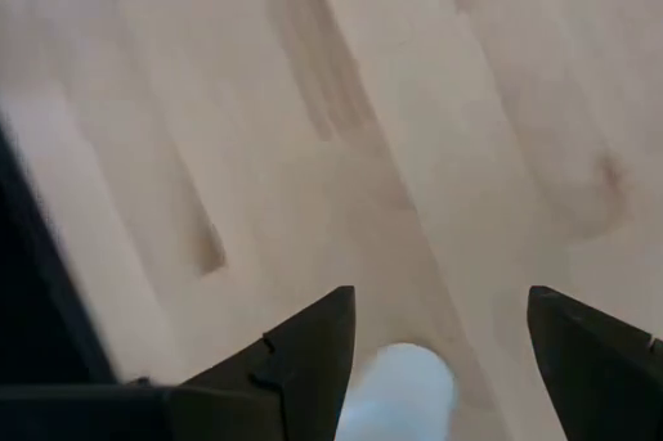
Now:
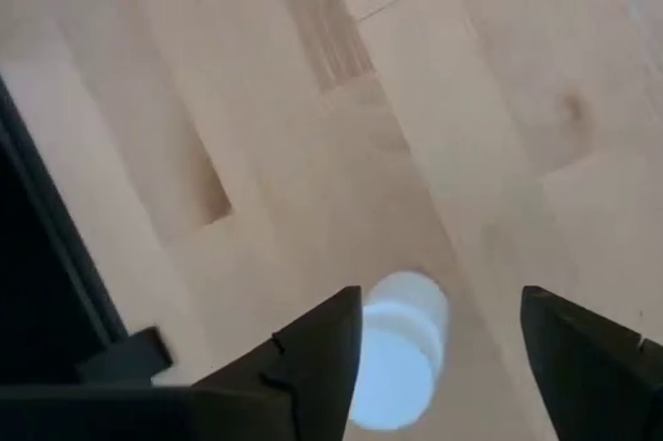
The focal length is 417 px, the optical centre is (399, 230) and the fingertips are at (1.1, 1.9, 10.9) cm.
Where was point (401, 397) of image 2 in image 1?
out of view
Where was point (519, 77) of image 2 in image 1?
[544, 136]
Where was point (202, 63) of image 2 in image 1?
[198, 111]
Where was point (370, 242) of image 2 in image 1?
[367, 306]
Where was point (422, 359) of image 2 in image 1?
out of view
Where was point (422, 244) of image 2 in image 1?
[425, 312]
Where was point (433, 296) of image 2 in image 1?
[436, 372]
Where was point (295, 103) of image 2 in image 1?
[292, 153]
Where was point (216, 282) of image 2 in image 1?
[211, 335]
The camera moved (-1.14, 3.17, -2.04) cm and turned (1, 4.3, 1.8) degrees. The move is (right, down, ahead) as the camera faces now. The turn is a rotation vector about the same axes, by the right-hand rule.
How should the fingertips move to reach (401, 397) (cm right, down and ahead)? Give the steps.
Match in image 1: out of view, so can't triangulate
Estimated depth ≈ 14.2 cm
Right of the camera = (x - centre x) · depth / focal length = (401 - 399) · 14.2 / 417 = 0.1 cm
Down from the camera = (y - centre y) · depth / focal length = (397 - 230) · 14.2 / 417 = 5.7 cm
From the fingertips = (right, down, depth) - fingertips = (0.1, 5.7, 14.2) - (1.1, 1.9, 10.9) = (-1.0, 3.8, 3.3) cm
Between the fingers? no
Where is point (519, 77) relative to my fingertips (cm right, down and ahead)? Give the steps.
Match in image 1: (544, 136)
Lens distortion: small
Corrected for the turn = (544, 136) rotated by (-1, -4.3, -1.8) degrees = (506, 142)
Shift in y = 142 - 77 = 65 px
Pixels from centre = 142 - 230 = -88 px
Depth = (focal length · move down - pixels from centre · move ahead) / shift = (417 · 3.17 - (-88) · (-2.04)) / 65 = (1321.89 - 179.52) / 65 = 1142.37 / 65 = 17.6 cm
Right of the camera = (x - centre x) · depth / focal length = (519 - 399) · 17.6 / 417 = 5.1 cm
Down from the camera = (y - centre y) · depth / focal length = (77 - 230) · 17.6 / 417 = -6.5 cm
From the fingertips = (right, down, depth) - fingertips = (5.1, -6.5, 17.6) - (1.1, 1.9, 10.9) = (4.0, -8.4, 6.7) cm
Between the fingers? no
